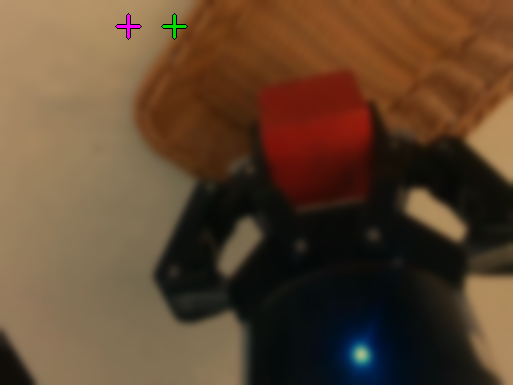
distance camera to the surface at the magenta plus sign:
350mm
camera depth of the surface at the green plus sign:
349mm
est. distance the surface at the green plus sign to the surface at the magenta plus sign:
33mm
